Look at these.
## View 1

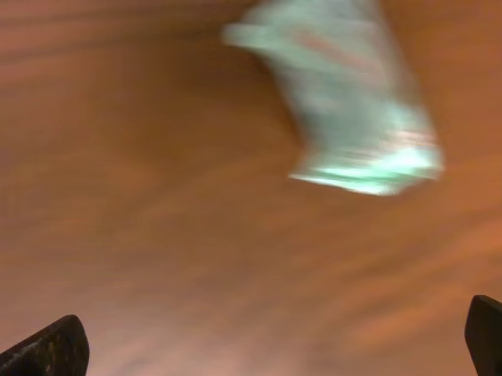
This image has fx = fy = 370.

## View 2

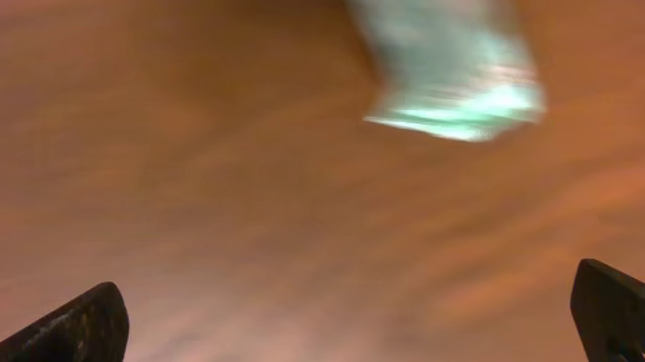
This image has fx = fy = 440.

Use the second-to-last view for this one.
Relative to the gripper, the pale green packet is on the right.
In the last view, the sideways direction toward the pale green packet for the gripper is right.
